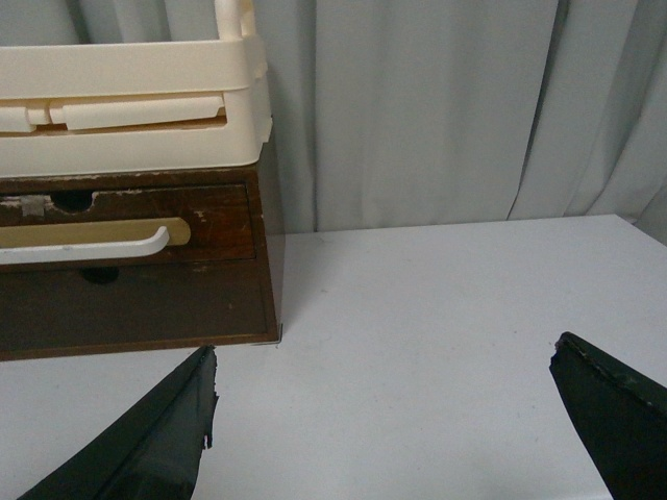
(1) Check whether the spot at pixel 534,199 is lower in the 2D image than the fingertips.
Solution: No.
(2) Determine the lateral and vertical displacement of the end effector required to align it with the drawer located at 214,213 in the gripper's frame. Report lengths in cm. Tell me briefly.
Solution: You'd move 12.3 cm to the left and 9.4 cm down.
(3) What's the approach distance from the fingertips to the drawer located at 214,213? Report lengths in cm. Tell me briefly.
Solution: About 28.7 cm.
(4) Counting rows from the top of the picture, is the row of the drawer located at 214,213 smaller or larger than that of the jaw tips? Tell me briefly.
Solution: The row number is smaller for the drawer located at 214,213.
